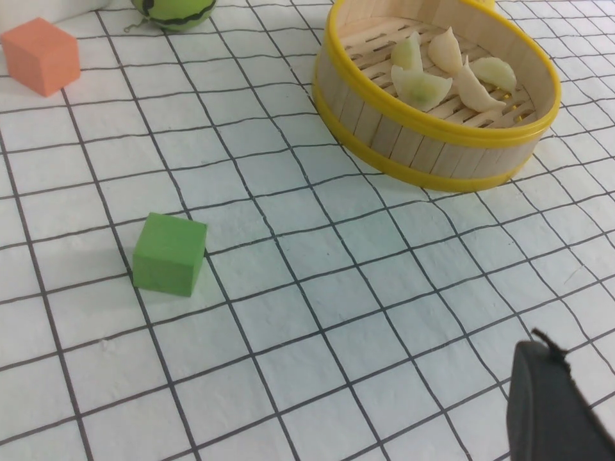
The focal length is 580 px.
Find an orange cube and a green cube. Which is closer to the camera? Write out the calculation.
Orange cube: pixel (41, 50), depth ≈ 40.7 cm
Green cube: pixel (169, 251), depth ≈ 34.3 cm
Compare the depths: 34.3 < 40.7
Closer: green cube
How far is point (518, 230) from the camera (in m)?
0.517
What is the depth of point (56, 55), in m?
0.415
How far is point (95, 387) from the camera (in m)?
0.318
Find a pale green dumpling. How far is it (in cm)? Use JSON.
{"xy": [405, 56], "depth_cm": 53.3}
